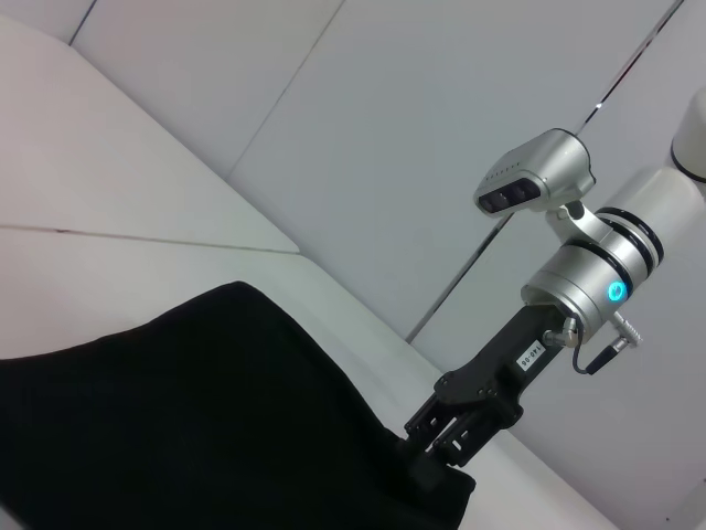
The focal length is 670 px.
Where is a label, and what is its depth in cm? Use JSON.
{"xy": [535, 350], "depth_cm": 48.9}
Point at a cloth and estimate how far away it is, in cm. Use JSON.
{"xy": [206, 416], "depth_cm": 42.9}
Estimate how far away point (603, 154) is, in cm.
83.7
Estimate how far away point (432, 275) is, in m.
0.923
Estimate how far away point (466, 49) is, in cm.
89.9
